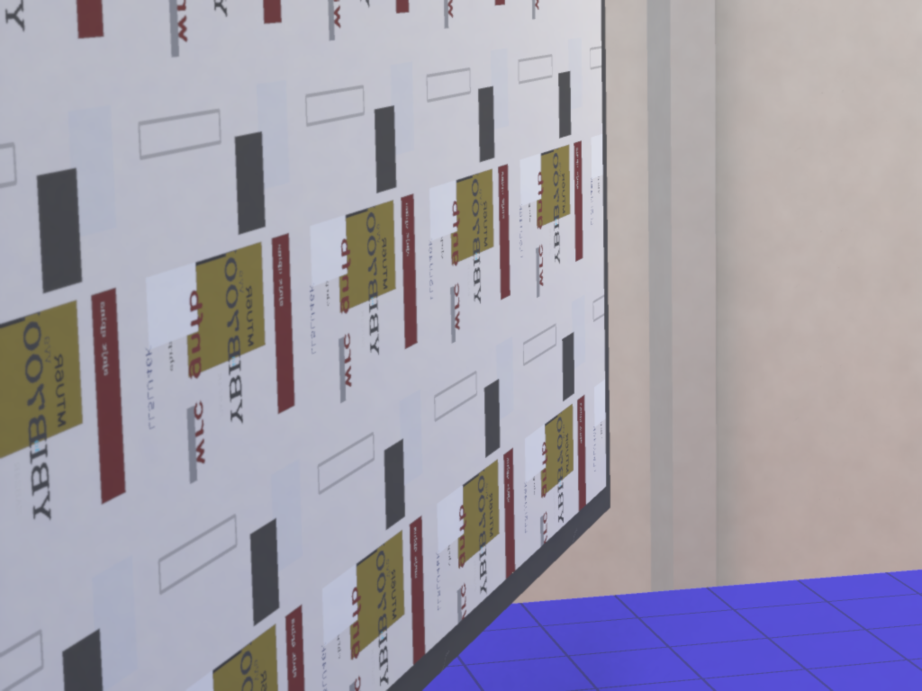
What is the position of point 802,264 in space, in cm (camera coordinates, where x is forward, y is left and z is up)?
(300.3, -46.1, 10.9)

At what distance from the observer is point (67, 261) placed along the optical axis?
451 mm

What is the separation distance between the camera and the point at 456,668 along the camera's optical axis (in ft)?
3.256

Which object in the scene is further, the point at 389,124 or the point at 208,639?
the point at 389,124

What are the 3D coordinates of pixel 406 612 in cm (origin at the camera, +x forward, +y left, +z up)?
(66.0, 1.6, -7.9)

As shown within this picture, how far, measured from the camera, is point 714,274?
9.909 ft

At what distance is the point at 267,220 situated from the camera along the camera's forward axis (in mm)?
550

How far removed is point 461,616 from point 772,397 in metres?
2.380

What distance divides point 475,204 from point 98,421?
0.876 feet

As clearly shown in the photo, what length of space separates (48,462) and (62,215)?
50mm

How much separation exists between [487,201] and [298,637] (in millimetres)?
198

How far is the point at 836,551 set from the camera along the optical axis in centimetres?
304.6

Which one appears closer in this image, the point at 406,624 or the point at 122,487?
the point at 122,487

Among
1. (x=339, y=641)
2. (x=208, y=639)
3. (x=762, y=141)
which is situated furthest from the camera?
(x=762, y=141)

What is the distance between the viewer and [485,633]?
3.424ft

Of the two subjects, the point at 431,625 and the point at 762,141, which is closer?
the point at 431,625

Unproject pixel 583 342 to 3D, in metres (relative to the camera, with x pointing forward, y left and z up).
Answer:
(0.849, -0.047, 0.001)

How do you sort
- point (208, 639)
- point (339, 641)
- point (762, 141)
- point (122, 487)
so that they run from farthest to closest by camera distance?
1. point (762, 141)
2. point (339, 641)
3. point (208, 639)
4. point (122, 487)

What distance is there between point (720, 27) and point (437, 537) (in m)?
2.395

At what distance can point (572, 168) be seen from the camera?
0.826 metres

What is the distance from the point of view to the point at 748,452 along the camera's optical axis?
3083 millimetres

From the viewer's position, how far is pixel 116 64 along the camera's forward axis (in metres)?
0.469
